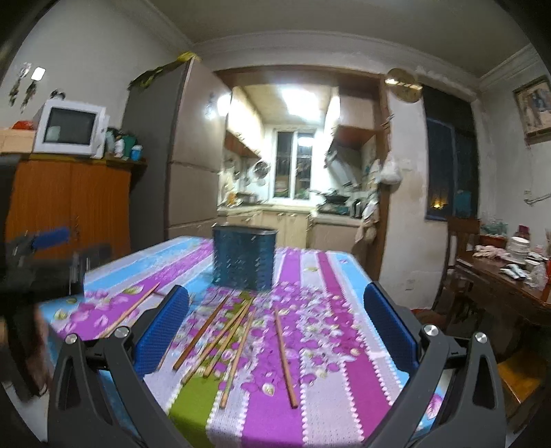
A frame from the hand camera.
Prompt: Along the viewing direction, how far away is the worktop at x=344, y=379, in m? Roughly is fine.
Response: 0.21 m

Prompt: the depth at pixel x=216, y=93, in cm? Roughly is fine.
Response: 123 cm

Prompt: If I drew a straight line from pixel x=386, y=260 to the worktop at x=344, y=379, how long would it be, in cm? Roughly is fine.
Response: 152 cm

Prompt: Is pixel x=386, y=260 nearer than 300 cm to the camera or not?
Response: Yes

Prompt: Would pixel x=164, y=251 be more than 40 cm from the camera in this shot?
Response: Yes

